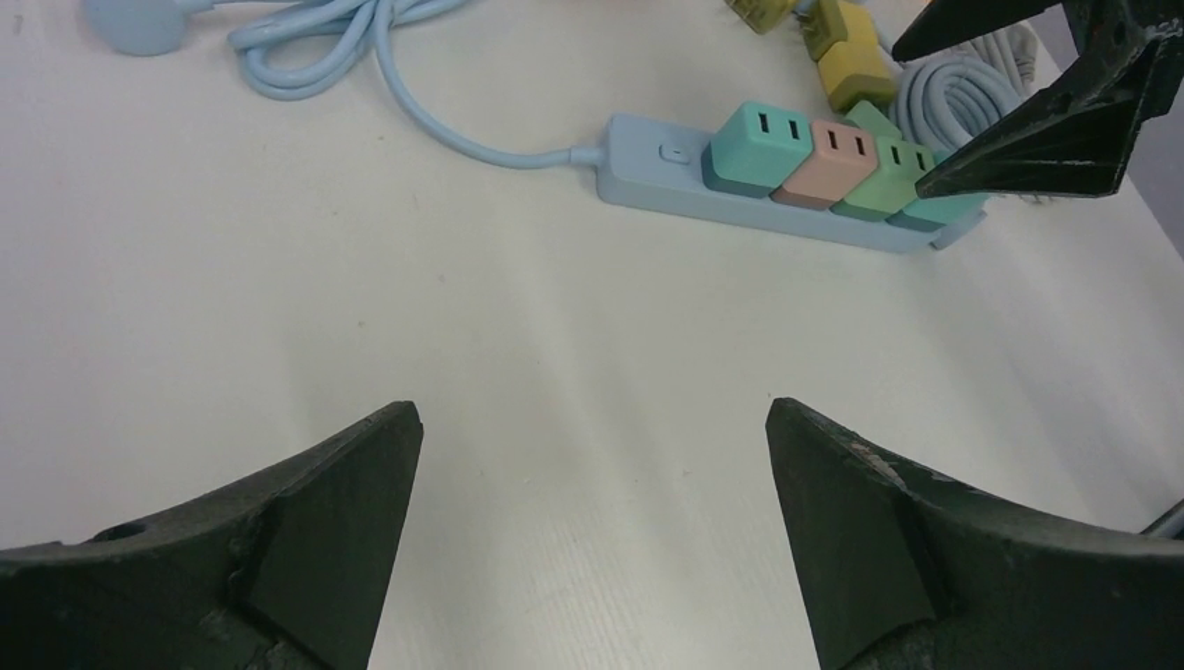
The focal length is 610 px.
The breadth of the plug @ 763,145 is about 0.055 meters.
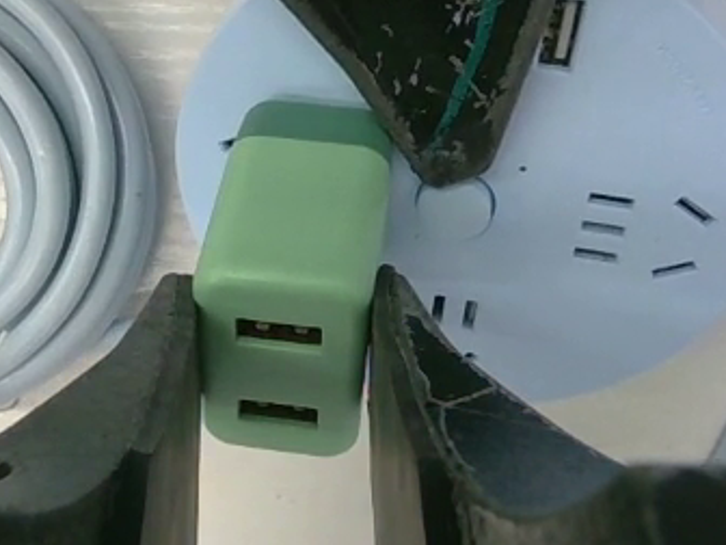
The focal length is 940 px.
The breadth of the green USB plug @ 292,241 is about 0.024 meters.
